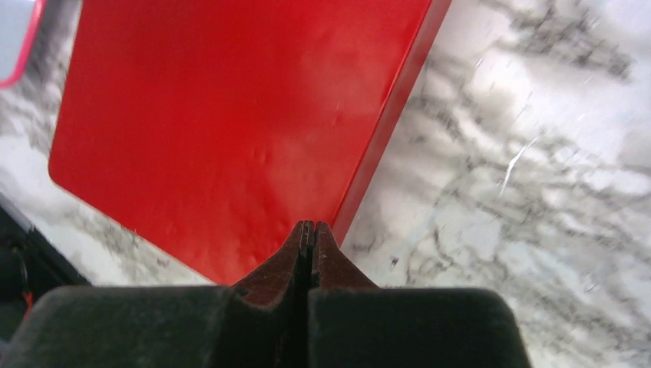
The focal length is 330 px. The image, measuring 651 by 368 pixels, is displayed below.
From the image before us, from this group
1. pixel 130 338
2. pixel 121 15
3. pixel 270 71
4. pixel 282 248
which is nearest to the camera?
pixel 130 338

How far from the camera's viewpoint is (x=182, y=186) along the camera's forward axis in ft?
0.63

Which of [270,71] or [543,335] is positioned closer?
[270,71]

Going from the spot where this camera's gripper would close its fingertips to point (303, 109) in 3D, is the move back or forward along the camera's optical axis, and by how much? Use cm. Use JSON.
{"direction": "forward", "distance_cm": 1.9}

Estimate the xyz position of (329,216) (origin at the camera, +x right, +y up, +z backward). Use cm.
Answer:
(0.1, -1.5, -16.9)

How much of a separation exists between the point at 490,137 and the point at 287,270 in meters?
0.17

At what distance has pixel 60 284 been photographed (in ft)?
1.07

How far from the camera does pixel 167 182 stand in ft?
0.64

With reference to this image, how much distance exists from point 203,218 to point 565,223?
0.21 meters

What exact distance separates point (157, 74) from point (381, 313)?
0.668ft

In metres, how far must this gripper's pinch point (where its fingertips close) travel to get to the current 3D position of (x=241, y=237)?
0.06

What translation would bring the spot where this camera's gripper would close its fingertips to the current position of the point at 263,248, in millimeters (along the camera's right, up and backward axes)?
(-30, -15, -33)

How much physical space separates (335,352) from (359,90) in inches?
5.61

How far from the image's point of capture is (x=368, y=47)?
15.5cm

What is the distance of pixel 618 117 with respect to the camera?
18.3 centimetres

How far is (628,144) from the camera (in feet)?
0.60

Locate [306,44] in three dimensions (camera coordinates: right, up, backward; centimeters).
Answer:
(-1.0, 7.0, -16.4)

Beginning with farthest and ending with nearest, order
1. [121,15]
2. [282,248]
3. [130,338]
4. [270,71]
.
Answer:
[121,15]
[270,71]
[282,248]
[130,338]

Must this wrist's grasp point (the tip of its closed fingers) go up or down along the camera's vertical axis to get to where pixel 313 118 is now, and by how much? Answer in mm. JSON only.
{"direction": "up", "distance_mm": 53}

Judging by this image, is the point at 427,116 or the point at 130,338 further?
the point at 427,116

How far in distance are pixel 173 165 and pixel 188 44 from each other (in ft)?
0.23

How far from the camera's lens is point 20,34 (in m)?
0.28

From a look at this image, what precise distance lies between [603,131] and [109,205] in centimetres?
29.9

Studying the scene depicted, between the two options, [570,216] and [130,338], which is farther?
[570,216]

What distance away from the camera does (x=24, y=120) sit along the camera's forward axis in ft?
1.06

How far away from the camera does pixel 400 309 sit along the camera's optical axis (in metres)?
0.03

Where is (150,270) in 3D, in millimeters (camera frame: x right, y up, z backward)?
(-158, -75, -295)
